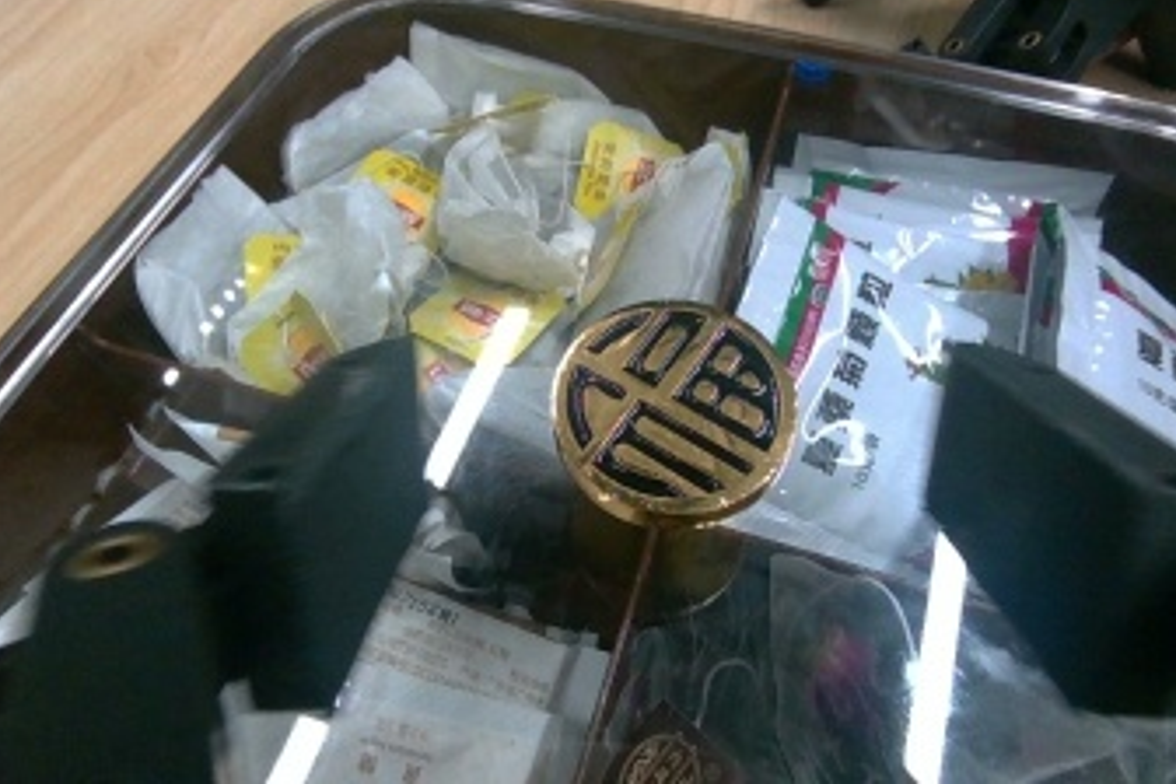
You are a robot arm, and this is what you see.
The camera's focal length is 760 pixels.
- Confirm or deny: the gold-and-black knob is wider than 2.9 in. Reply YES or NO.
- NO.
- How far is the gold-and-black knob at column 673, row 411 from the metal tray at column 78, row 295? [inches]
- 5.0 in.
